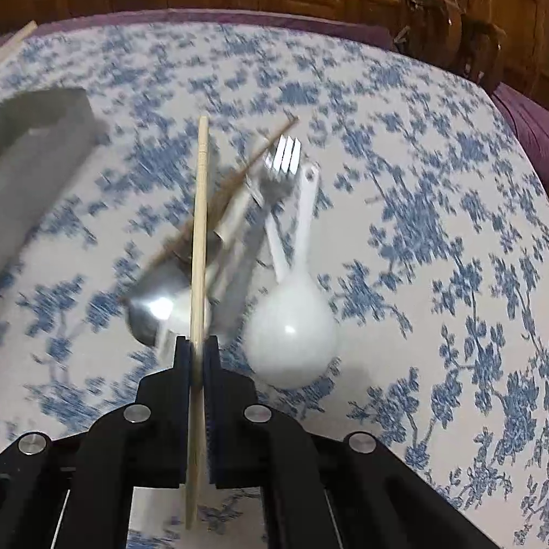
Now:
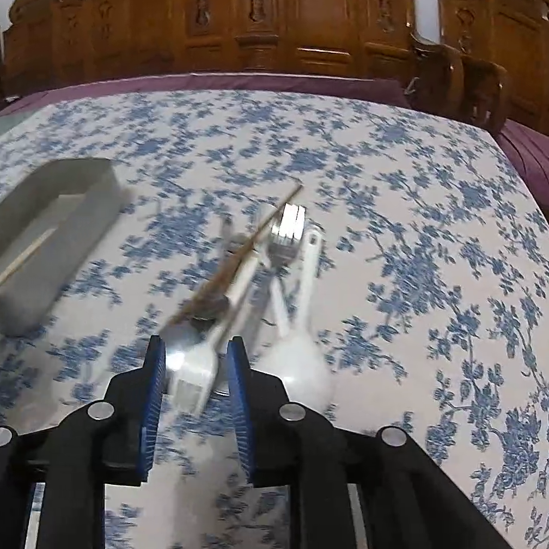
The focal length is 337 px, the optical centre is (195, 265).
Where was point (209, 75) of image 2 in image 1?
[189, 12]
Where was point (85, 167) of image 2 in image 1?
[56, 99]
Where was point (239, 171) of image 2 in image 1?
[225, 101]
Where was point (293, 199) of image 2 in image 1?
[287, 133]
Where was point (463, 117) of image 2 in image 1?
[456, 71]
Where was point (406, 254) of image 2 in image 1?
[407, 199]
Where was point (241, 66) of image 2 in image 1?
[222, 4]
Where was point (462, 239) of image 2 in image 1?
[462, 190]
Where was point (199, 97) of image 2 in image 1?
[180, 29]
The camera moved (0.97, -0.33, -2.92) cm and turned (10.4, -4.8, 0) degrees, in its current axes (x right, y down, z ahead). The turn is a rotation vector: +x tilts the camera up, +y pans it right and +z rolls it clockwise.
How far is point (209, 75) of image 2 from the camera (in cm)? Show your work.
In image 1: (189, 12)
Lens distortion: too large to triangulate
Estimated depth ≈ 112.2 cm
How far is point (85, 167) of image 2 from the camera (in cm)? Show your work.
In image 1: (56, 99)
Lens distortion: too large to triangulate
Estimated depth ≈ 37.5 cm
